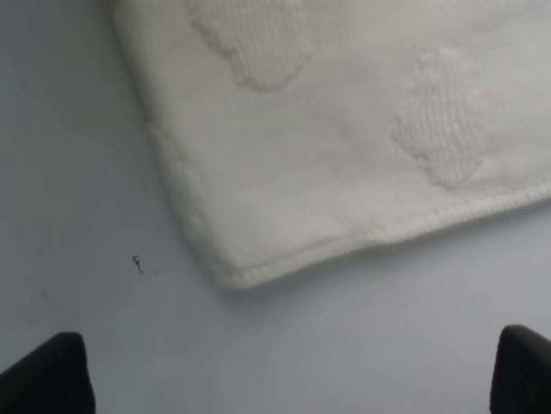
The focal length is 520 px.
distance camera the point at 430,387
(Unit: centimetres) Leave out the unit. 19.3
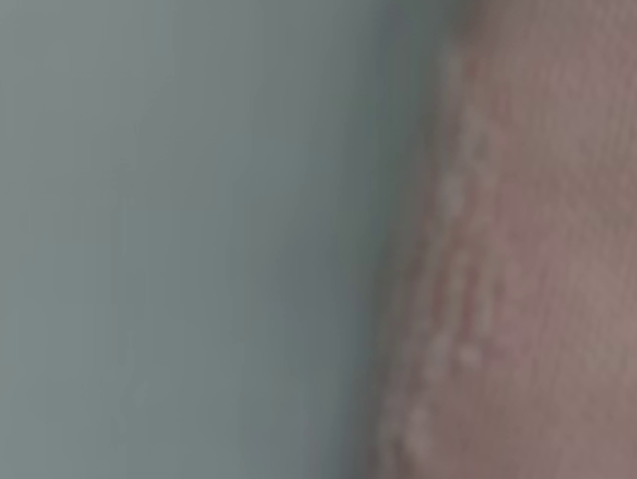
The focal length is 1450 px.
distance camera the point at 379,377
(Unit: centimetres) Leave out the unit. 12.2
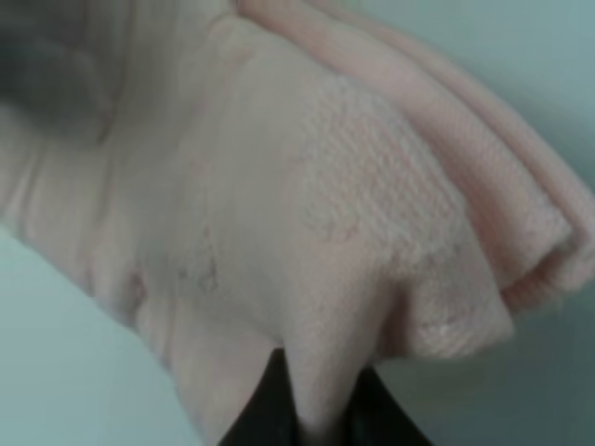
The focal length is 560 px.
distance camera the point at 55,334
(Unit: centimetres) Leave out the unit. 24.5
